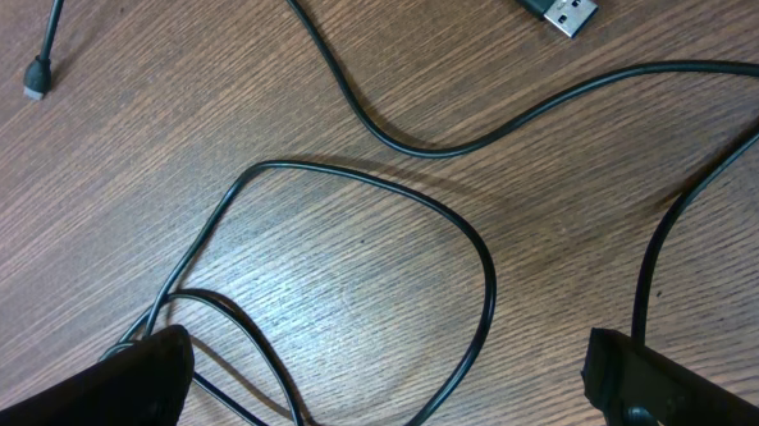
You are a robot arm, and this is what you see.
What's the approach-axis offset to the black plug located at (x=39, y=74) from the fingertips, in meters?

Something like 0.153 m.

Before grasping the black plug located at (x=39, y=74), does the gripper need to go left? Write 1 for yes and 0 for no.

1

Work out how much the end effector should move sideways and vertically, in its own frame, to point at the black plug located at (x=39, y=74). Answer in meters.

The gripper should go 0.191 m to the left and 0.039 m up.

